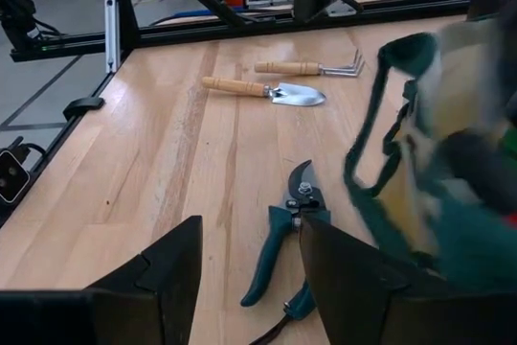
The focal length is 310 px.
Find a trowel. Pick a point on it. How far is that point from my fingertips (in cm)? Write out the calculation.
Where the fingertips would meet: at (251, 228), depth ≈ 10.9 cm
Trowel: at (293, 95), depth ≈ 41.6 cm
Forward = object depth − fingertip depth = 41.6 − 10.9 = 30.7 cm
Right of the fingertips ≈ 8.6 cm
Down from the fingertips ≈ -12.5 cm
Distance = √(forward² + right² + down²) = √(30.7² + 8.6² + (-12.5)²) = 34.2 cm
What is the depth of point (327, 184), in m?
0.295
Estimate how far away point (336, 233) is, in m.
0.089
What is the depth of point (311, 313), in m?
0.210
